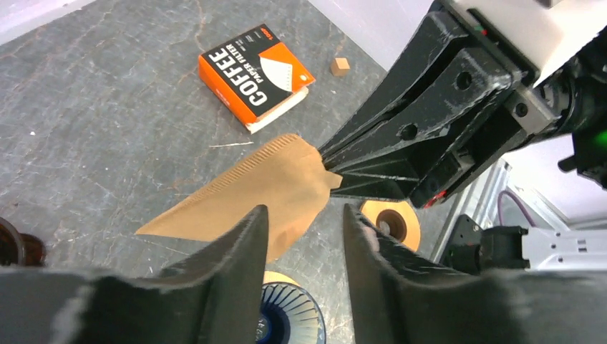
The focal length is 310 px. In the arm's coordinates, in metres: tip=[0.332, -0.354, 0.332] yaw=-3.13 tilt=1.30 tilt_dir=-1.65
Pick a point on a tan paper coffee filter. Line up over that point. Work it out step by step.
Tan paper coffee filter: pixel (281, 178)
Where the gripper would land: (229, 272)
Gap right in the image ≈ -0.011 m (as if seen from straight overhead; perspective puts the point's pixel right of the landing spot)
Gap up in the image ≈ 0.018 m
Image right, in the arm's axes = (cos(yaw), sin(yaw)) = (cos(-3.13), sin(-3.13)) = (-1.000, -0.012)
Image up, in the arm's axes = (-sin(yaw), cos(yaw)) = (0.012, -1.000)
Move = gap right * image right + gap up * image up = -0.011 * (-1.000, -0.012) + 0.018 * (0.012, -1.000) = (0.011, -0.018) m
Target = tip + move = (0.332, -0.354) + (0.011, -0.018) = (0.343, -0.372) m
Length of the move = sqrt(0.011^2 + (-0.018)^2) = 0.021 m
Lined up before the move (within 0.02 m)? 0.021 >= 0.02, so no
